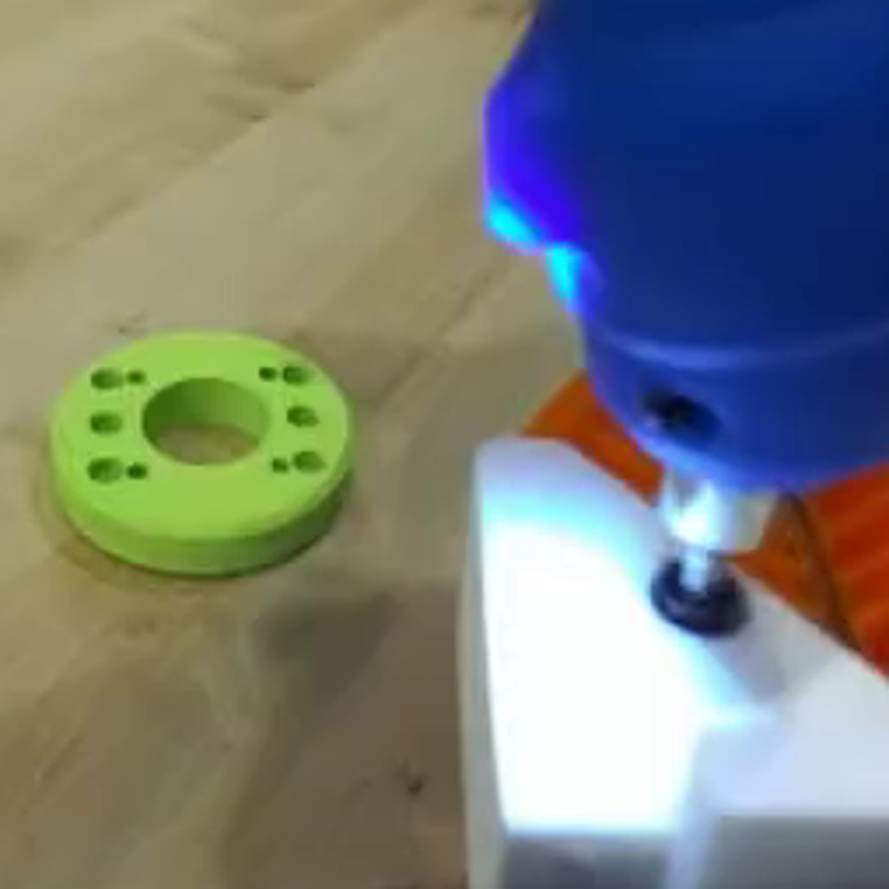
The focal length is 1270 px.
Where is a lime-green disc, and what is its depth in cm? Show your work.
Position in the image: (197, 516)
Edges: (54, 455), (348, 455)
Size in pixels = 348 - 54 = 294 px
True size ≈ 8.3 cm
Distance from the camera = focal length × true size / size in pixels = 1270 × 8.3 / 294 = 35.9 cm
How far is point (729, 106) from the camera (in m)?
0.086
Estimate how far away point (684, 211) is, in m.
0.092
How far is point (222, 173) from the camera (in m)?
0.532
